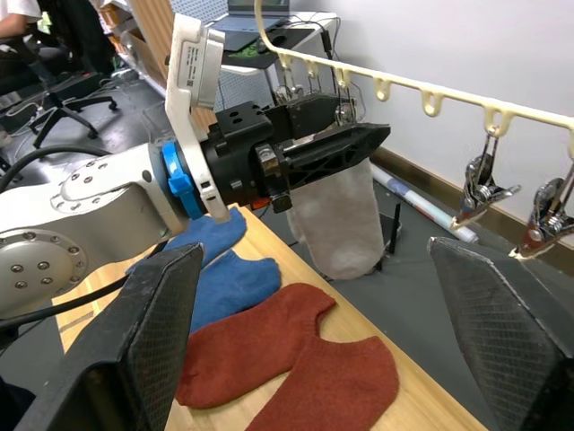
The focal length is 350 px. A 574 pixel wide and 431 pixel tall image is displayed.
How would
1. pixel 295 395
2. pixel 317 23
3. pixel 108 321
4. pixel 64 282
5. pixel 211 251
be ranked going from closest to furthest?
pixel 108 321
pixel 64 282
pixel 295 395
pixel 211 251
pixel 317 23

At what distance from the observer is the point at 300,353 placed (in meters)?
0.350

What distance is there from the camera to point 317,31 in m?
1.127

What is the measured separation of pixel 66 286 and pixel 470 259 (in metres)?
0.220

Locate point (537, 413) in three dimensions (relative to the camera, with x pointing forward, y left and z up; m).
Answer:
(0.062, -0.044, -0.035)

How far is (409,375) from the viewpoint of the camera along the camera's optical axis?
321mm

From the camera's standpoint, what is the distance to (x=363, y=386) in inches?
12.37

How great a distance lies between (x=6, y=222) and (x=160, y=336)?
0.553ft

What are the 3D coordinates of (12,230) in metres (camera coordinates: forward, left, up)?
(0.178, 0.144, -0.007)

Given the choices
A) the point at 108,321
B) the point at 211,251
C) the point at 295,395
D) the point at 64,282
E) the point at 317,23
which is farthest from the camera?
the point at 317,23

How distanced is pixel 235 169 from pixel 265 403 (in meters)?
0.242

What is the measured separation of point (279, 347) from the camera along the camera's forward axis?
14.19 inches

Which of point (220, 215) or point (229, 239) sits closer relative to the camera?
point (220, 215)

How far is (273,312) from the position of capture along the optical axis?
39.0 centimetres

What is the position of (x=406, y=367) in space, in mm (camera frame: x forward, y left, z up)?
(325, -110, -141)

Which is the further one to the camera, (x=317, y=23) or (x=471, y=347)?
(x=317, y=23)

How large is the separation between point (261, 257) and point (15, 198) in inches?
11.61

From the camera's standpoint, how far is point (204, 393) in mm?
344

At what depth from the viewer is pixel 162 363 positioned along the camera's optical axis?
7.0 centimetres

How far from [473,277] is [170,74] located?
0.173 meters

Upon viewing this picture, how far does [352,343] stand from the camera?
13.55 inches

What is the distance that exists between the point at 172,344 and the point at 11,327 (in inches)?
7.47

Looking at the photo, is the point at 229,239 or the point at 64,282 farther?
the point at 229,239
